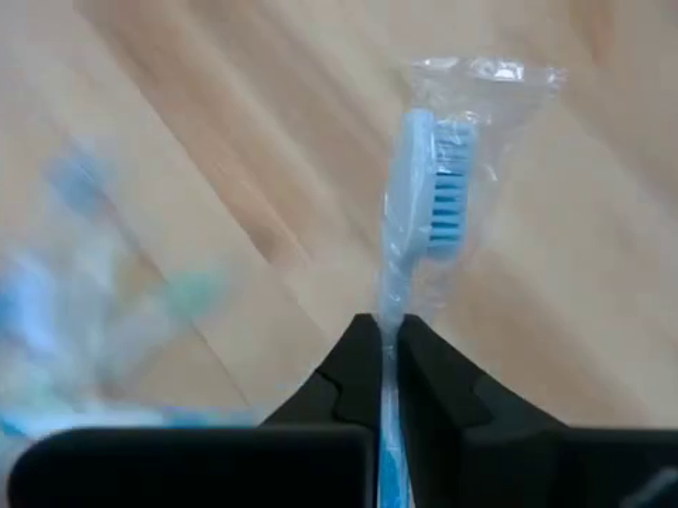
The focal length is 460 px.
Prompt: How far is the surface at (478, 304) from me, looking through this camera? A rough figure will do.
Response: about 20 centimeters

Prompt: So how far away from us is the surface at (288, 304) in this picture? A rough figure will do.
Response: about 20 centimeters

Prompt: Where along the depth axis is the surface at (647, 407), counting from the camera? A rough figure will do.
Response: about 18 centimeters

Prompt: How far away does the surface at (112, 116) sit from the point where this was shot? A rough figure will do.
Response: about 24 centimeters

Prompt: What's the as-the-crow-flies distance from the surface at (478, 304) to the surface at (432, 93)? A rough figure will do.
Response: about 10 centimeters

